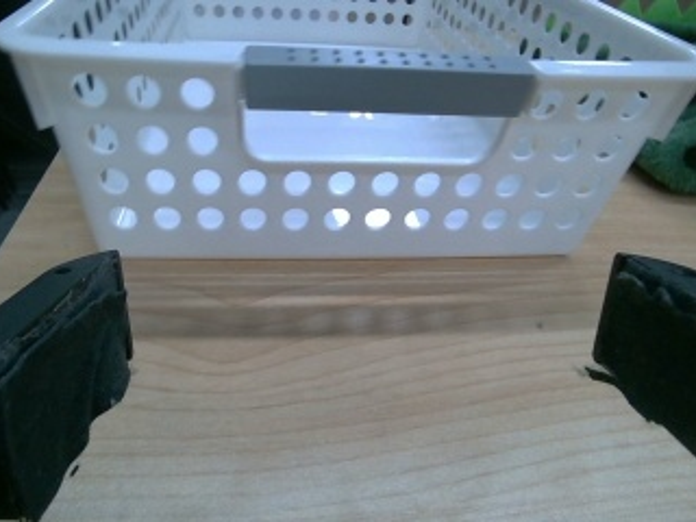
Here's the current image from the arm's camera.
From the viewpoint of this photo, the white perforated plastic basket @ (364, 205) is 168 millimetres away.
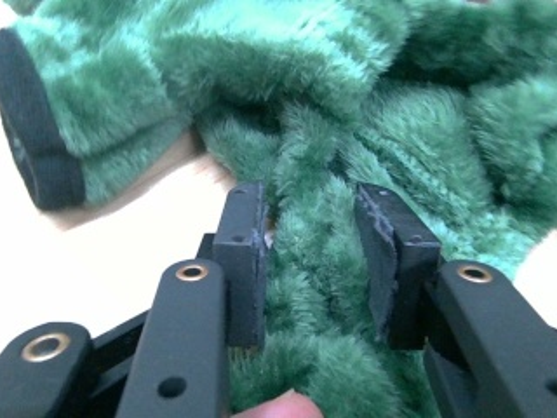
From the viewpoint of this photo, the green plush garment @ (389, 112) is 119 millimetres away.
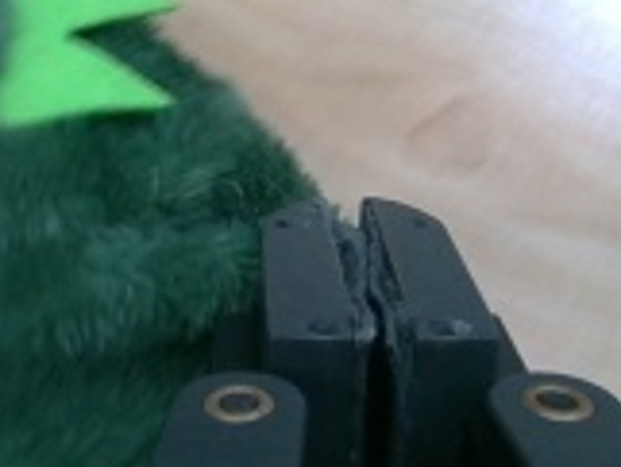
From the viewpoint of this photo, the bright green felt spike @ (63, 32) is 108 millimetres away.
